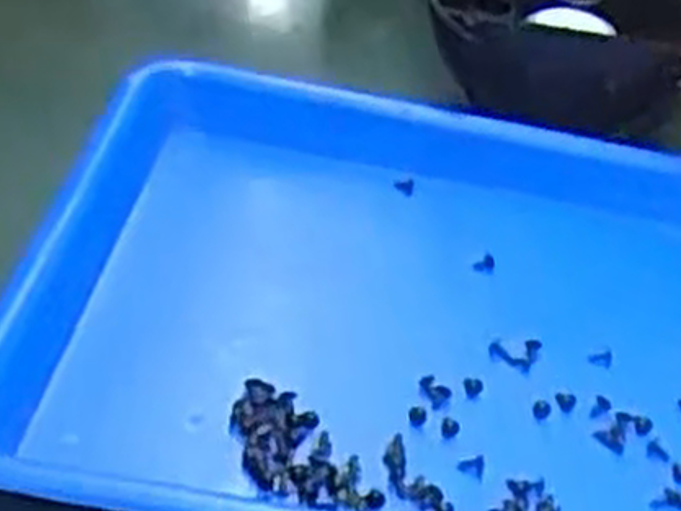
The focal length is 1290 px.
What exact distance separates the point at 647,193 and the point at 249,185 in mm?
171

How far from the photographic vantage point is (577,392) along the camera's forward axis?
46.2 centimetres

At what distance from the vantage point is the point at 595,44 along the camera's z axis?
55.5 cm

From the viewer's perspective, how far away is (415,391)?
17.83 inches

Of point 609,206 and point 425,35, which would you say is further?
point 425,35

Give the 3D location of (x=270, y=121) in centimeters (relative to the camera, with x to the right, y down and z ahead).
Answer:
(-2.9, -5.7, 54.6)

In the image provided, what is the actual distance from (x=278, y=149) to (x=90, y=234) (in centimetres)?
9.8

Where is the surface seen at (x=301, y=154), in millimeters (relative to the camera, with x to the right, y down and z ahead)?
(-16, -43, 545)

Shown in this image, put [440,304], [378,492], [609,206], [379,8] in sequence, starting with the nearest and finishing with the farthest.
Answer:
1. [378,492]
2. [440,304]
3. [609,206]
4. [379,8]

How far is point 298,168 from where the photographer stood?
0.536m

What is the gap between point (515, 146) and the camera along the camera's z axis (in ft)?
1.810

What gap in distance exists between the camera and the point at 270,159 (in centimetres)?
53.8

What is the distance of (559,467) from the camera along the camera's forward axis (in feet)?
1.427

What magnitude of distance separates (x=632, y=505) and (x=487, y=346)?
0.268ft

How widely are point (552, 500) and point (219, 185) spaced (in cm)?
18.8

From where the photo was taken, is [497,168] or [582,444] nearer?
[582,444]

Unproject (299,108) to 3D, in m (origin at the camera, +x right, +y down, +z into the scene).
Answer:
(-0.017, -0.062, 0.547)

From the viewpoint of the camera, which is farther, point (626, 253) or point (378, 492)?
point (626, 253)

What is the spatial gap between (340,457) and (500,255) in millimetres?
131

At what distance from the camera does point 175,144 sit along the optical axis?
52.4cm

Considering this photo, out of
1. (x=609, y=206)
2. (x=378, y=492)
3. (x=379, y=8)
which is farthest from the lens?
(x=379, y=8)

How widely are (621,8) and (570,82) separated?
0.073m

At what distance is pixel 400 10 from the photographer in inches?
28.72
